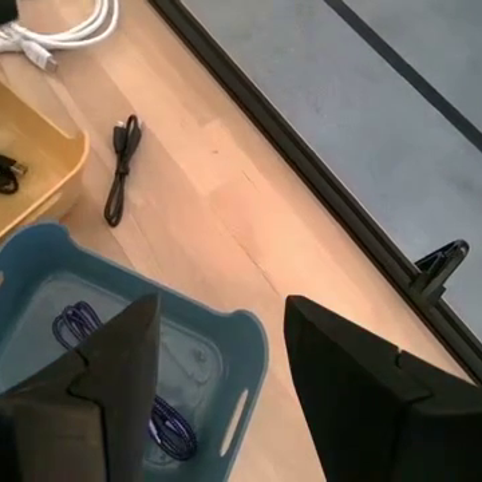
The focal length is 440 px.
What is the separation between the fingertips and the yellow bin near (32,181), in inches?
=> Approx. 13.6 in
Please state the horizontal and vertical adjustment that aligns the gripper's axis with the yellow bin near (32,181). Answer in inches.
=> 6.1 in left, 1.5 in down
